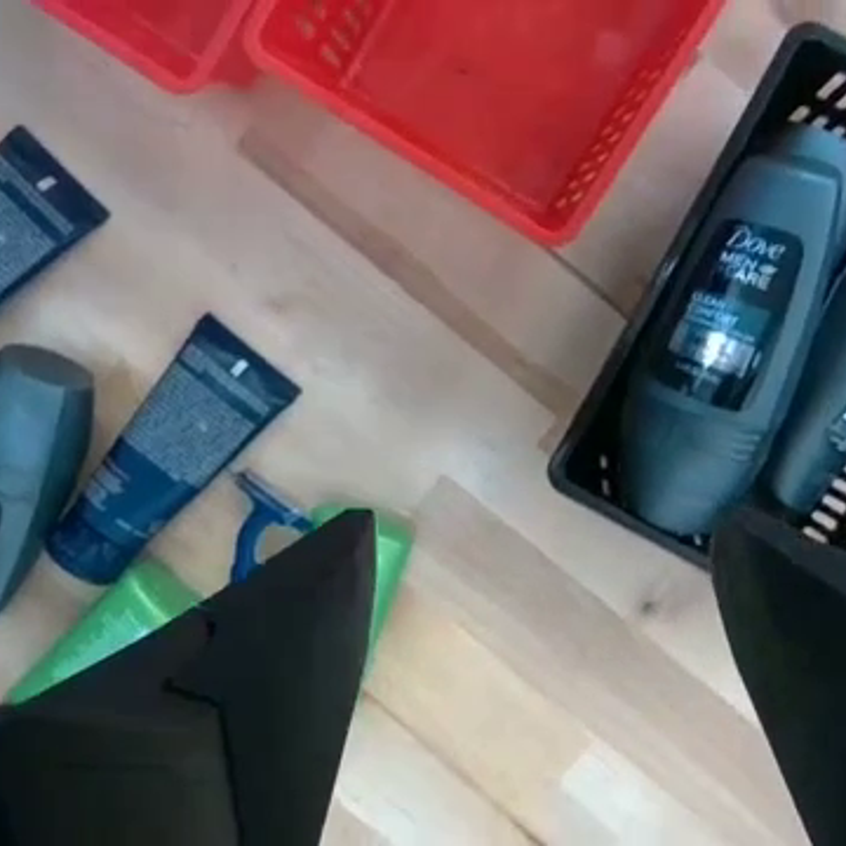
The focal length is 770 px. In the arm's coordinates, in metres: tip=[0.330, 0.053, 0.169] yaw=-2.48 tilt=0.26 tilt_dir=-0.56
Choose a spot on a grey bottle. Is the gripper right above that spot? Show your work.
Grey bottle: at (12, 442)
Going straight down, the gripper lands at: (559, 432)
Gap right in the picture ≈ -0.181 m
Gap up in the picture ≈ -0.008 m
Picture right, in the arm's axes = (cos(yaw), sin(yaw)) = (cos(-2.48), sin(-2.48)) = (-0.789, -0.614)
Picture up, in the arm's axes = (-sin(yaw), cos(yaw)) = (0.614, -0.789)
Move = gap right × picture right + gap up × picture up = -0.181 × (-0.789, -0.614) + (-0.008) × (0.614, -0.789) = (0.138, 0.117) m
Target = tip + move = (0.330, 0.053) + (0.138, 0.117) = (0.468, 0.170) m
Distance to move = √(0.138² + 0.117²) = 0.181 m
Lined up (within 0.02 m)? 0.181 ≥ 0.02, so no
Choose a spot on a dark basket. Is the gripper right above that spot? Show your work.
Dark basket: at (833, 85)
Going straight down, the gripper lands at: (559, 432)
Gap right in the picture ≈ 0.081 m
Gap up in the picture ≈ 0.106 m
Picture right, in the arm's axes = (cos(yaw), sin(yaw)) = (cos(-2.48), sin(-2.48)) = (-0.789, -0.614)
Picture up, in the arm's axes = (-sin(yaw), cos(yaw)) = (0.614, -0.789)
Move = gap right × picture right + gap up × picture up = 0.081 × (-0.789, -0.614) + 0.106 × (0.614, -0.789) = (0.001, -0.133) m
Target = tip + move = (0.330, 0.053) + (0.001, -0.133) = (0.331, -0.080) m
Distance to move = √(0.001² + (-0.133)²) = 0.133 m
Lined up (within 0.02 m)? 0.133 ≥ 0.02, so no
